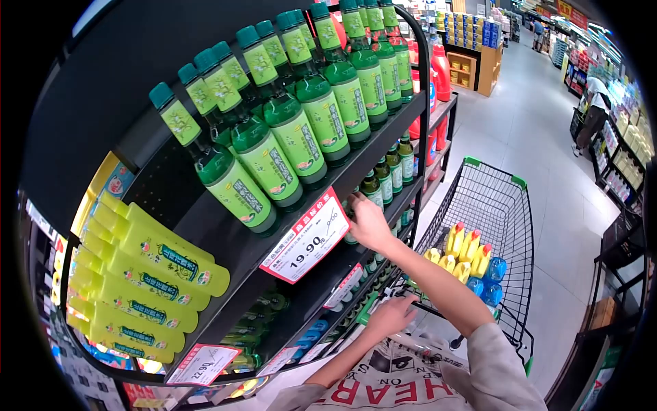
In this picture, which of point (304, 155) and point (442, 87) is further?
point (442, 87)

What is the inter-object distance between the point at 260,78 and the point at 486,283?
38.29 inches

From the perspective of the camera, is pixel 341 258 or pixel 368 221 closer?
pixel 368 221

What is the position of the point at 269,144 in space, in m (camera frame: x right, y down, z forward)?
(-0.078, -0.072, 0.218)

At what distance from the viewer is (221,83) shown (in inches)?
5.96

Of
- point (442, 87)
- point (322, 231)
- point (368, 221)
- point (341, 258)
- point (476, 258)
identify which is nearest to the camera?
point (322, 231)

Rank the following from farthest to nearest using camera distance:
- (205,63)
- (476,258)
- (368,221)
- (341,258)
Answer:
(476,258) → (341,258) → (368,221) → (205,63)

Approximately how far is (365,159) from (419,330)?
125.5cm

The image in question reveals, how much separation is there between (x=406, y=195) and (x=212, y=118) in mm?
545

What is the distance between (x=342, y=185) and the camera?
11.84 inches

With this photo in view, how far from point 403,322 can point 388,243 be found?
0.675 feet

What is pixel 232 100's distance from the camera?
0.17 meters

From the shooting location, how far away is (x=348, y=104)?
0.28 meters

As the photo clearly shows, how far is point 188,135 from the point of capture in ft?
0.51

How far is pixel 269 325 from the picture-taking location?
0.52 meters

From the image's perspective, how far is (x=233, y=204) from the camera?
0.729 ft

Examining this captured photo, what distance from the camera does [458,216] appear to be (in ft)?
3.35

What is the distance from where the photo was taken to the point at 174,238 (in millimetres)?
215

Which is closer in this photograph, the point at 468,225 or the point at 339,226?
the point at 339,226

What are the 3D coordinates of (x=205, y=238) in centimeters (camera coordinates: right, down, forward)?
(-24.5, 5.5, 32.4)

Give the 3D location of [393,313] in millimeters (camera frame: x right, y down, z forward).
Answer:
(117, 226, 405)

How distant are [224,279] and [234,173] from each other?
0.16m

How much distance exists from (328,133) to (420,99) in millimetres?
251
